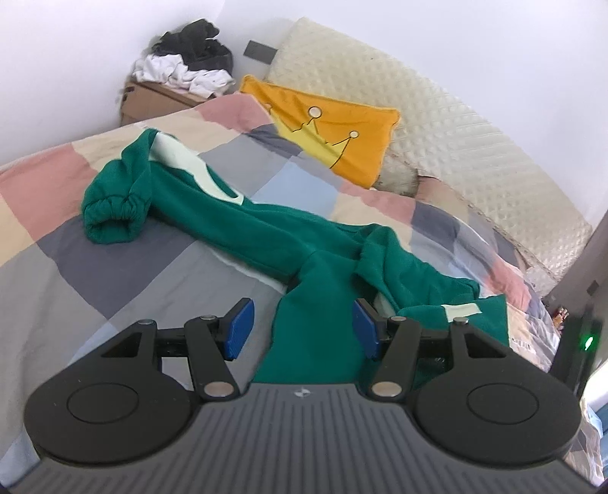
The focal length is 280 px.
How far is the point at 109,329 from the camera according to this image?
0.740 ft

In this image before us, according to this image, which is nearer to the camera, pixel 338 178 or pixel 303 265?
pixel 303 265

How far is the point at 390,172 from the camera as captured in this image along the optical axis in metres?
1.112

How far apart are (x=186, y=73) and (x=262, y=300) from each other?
1027 mm

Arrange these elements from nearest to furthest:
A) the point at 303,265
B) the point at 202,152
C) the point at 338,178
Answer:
the point at 303,265 < the point at 202,152 < the point at 338,178

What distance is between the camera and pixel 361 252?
0.495 metres

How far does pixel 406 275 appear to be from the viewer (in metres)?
0.479

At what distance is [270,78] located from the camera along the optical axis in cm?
110.5

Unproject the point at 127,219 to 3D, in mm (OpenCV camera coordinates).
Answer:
(-231, -26, 321)

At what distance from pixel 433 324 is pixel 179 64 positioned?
3.946 ft

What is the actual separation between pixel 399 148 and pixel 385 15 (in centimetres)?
64.1

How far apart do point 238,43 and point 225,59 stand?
16.3cm

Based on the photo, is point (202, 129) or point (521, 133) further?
point (521, 133)

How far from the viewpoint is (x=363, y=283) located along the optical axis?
0.445 m

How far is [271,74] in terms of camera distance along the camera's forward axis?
1.098 meters

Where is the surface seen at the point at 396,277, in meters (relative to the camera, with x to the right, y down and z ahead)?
(0.139, 0.058, 0.419)

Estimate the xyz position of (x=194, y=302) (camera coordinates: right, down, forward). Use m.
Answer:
(-0.130, 0.074, 0.312)

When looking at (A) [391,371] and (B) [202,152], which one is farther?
(B) [202,152]

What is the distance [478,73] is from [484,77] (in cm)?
3.5

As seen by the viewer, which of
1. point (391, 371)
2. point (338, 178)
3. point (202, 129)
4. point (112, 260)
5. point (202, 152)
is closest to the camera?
point (391, 371)

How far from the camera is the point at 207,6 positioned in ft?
3.283

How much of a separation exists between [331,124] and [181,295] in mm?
859

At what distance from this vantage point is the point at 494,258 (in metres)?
0.826
